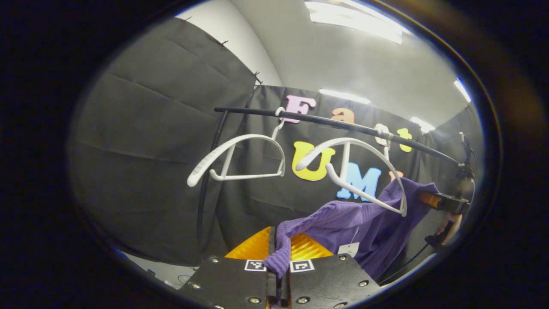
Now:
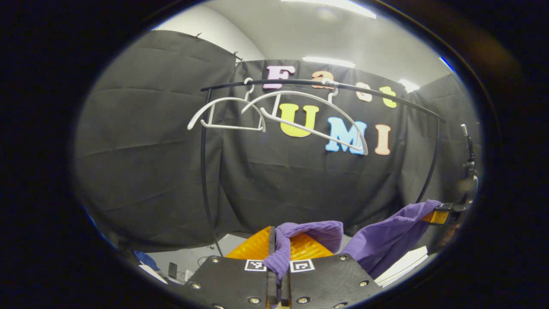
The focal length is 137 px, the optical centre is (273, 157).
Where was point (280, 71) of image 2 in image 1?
[300, 102]
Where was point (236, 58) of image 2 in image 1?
[256, 79]
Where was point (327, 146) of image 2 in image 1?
[338, 193]
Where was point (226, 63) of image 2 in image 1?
[245, 83]
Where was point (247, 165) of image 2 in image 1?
[248, 202]
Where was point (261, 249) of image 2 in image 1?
on the gripper
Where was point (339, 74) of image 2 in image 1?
[360, 113]
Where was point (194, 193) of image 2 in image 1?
[183, 220]
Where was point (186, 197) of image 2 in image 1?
[174, 222]
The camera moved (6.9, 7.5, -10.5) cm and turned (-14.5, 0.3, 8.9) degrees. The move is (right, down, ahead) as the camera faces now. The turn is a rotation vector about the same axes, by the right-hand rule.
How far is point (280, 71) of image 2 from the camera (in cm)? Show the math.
In image 1: (300, 102)
Lens distortion: too large to triangulate
Estimated depth ≈ 112.6 cm
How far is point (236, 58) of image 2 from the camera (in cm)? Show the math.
In image 1: (256, 79)
Lens distortion: too large to triangulate
Estimated depth ≈ 117.4 cm
